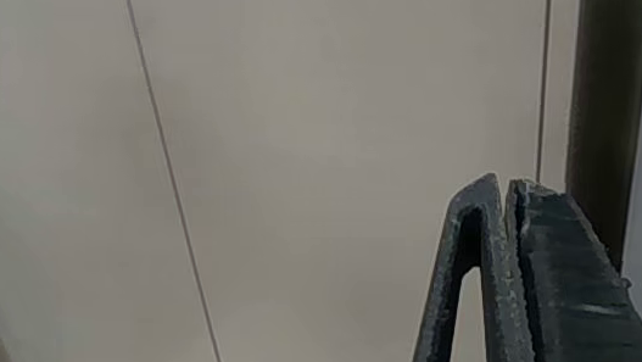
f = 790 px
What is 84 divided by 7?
It is 12.

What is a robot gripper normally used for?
It is used to grasp, hold and move objects.

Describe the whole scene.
A pale beige, smooth surface fills most of the view, crossed by thin dark lines. A dark gripper reaches in from the lower right, and a dark vertical strip runs along the right side. No loose objects are clearly visible on the surface.

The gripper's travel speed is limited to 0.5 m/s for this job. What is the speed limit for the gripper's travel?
The speed limit is 0.5 m/s.

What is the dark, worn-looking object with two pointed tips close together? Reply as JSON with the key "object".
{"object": "gripper"}

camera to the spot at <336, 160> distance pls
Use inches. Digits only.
24.0

